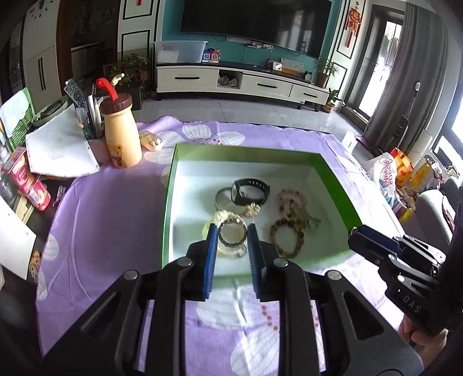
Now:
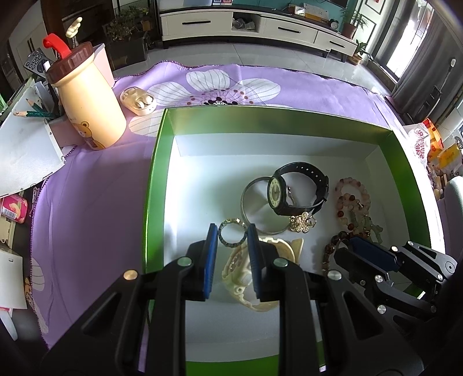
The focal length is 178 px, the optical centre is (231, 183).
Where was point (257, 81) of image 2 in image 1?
[229, 133]
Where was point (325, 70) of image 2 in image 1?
[299, 120]
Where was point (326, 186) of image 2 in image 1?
[268, 190]
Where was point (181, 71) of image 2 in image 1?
[178, 124]
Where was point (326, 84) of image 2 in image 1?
[282, 132]
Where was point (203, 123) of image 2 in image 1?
[195, 153]
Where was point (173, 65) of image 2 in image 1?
[173, 119]
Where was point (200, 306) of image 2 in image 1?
hidden
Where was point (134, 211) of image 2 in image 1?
[149, 203]
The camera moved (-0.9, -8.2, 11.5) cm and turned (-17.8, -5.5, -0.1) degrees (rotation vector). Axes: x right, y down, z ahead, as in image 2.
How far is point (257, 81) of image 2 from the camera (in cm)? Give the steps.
Match in image 1: (229, 133)
Lens distortion: too large to triangulate
Depth by eye: about 27.3 cm
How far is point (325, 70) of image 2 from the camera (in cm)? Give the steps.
Match in image 1: (299, 120)
Lens distortion: too large to triangulate
Depth by eye: about 125.4 cm
